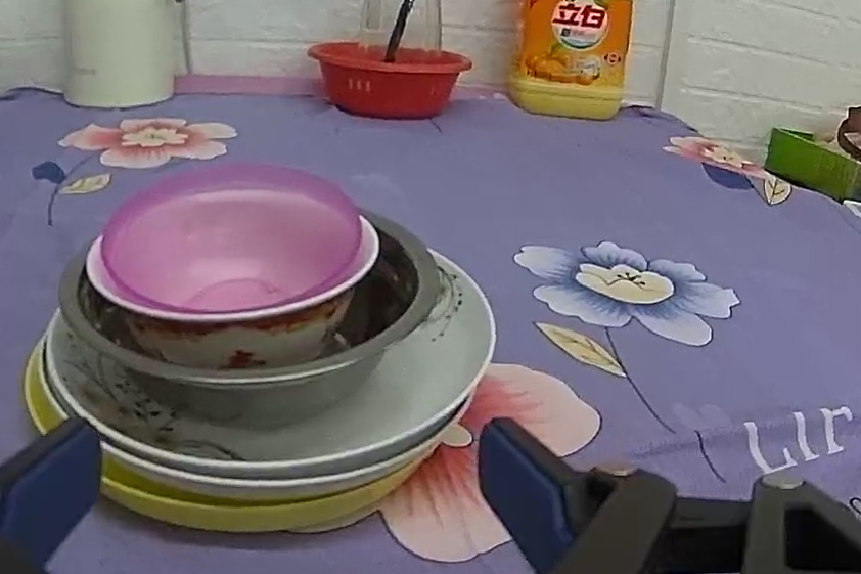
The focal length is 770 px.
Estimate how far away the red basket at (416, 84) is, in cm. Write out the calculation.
Real size: about 14.4 cm
Edges: (322, 74), (452, 88)
Apparent size = sqrt((452 - 322)^2 + (88 - 74)^2) = 131 px
Depth = focal length * real size / apparent size = 770 * 14.4 / 131 = 84.6 cm
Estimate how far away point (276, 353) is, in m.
0.251
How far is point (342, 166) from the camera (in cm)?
64.7
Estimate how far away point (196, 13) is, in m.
0.931
